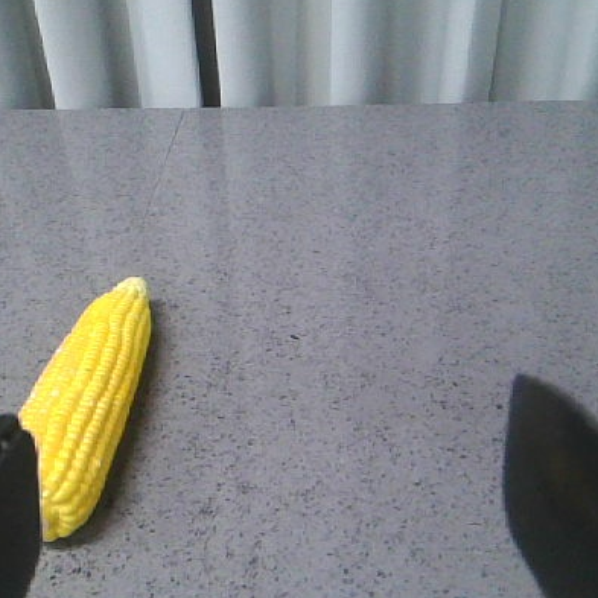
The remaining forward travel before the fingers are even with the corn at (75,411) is 8 in.
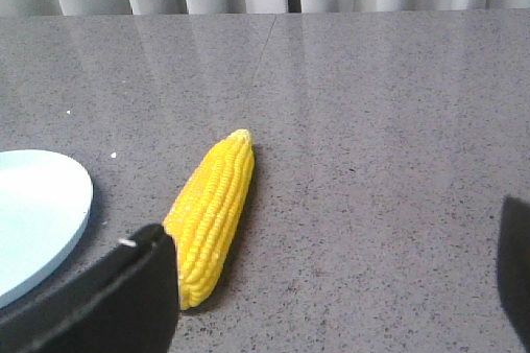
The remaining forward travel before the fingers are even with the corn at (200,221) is 8 in.
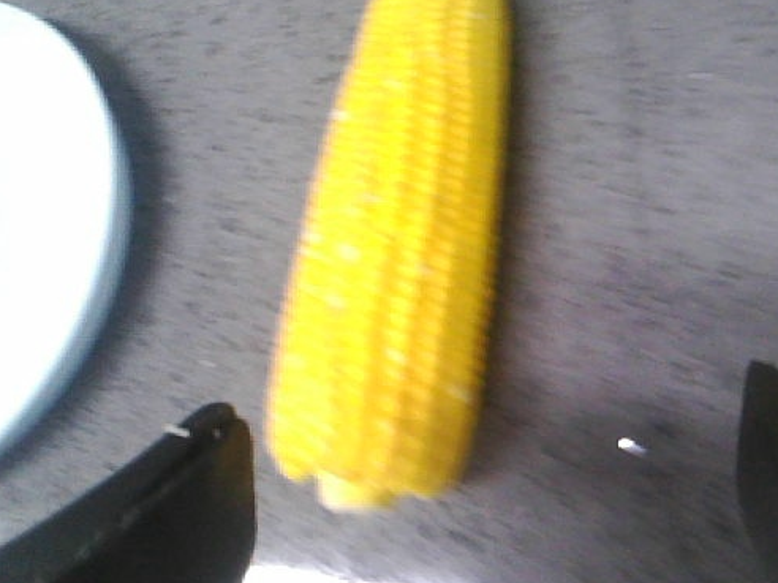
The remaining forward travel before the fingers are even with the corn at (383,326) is 3 in.
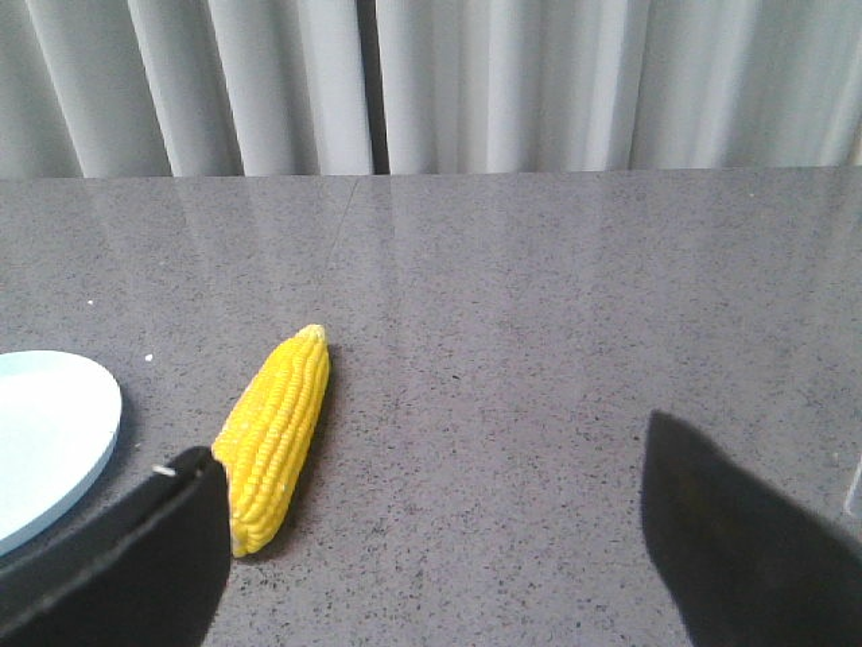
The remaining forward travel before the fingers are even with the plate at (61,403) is 12 in.
